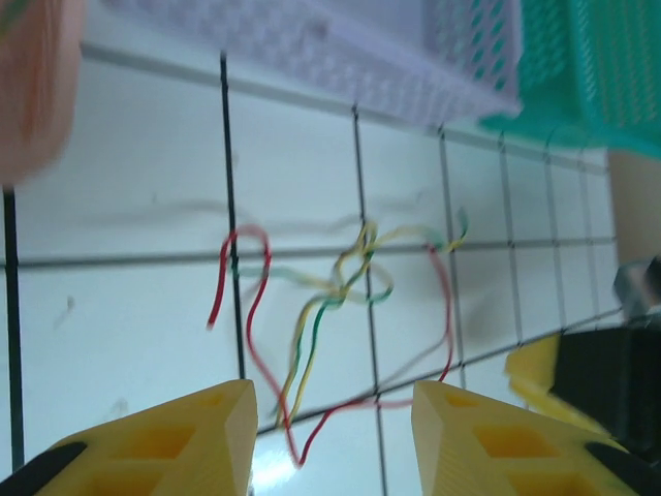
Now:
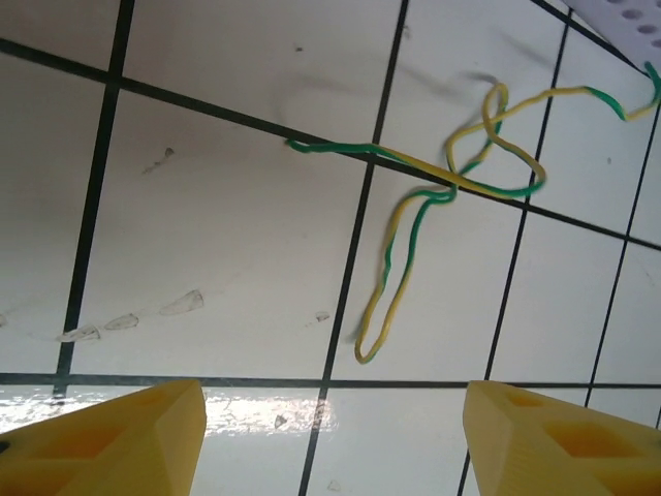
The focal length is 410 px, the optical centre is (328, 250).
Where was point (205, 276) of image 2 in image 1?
[124, 386]
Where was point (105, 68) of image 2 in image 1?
[3, 258]
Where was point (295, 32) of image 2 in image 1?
[148, 185]
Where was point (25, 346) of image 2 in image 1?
out of view
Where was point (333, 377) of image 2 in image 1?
hidden
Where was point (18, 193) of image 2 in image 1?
out of view
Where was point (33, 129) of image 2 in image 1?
out of view
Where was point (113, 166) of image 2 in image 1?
[26, 329]
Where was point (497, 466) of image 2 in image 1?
on the gripper
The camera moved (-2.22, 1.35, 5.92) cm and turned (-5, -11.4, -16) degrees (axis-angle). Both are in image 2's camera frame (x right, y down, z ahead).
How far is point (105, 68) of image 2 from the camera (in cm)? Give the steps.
In image 1: (3, 258)
Lens distortion: small
Without the rotation = (3, 258) rotated by (5, 11.4, 16) degrees = (129, 154)
Shift in y = 154 - 68 = 86 px
Pixels from centre = 154 - 250 = -96 px
Depth = (focal length * move down - pixels from centre * move ahead) / shift = (410 * 1.35 - (-96) * 5.92) / 86 = (553.5 - (-568.32)) / 86 = 1121.82 / 86 = 13.0 cm
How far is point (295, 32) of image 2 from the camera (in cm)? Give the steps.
In image 1: (148, 185)
Lens distortion: small
Without the rotation = (148, 185) rotated by (5, 11.4, 16) degrees = (263, 118)
Shift in y = 118 - 32 = 86 px
Pixels from centre = 118 - 250 = -132 px
Depth = (focal length * move down - pixels from centre * move ahead) / shift = (410 * 1.35 - (-132) * 5.92) / 86 = (553.5 - (-781.44)) / 86 = 1334.94 / 86 = 15.5 cm
